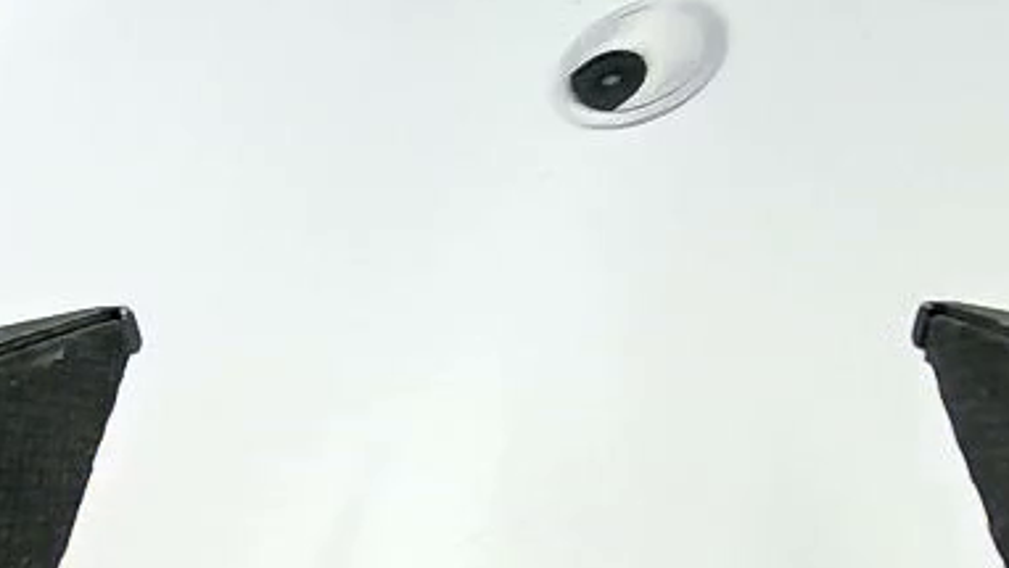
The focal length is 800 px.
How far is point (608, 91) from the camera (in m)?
0.317
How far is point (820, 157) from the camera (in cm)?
24.5
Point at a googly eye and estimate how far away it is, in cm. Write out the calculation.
Position in the image: (640, 67)
Endpoints: (557, 104), (722, 21)
Span in pixels = √((722 - 557)² + (104 - 21)²) = 185 px
Actual span ≈ 7.1 cm
Depth = focal length × actual span / span in pixels = 800 × 7.1 / 185 = 30.7 cm
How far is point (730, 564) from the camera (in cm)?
18.8
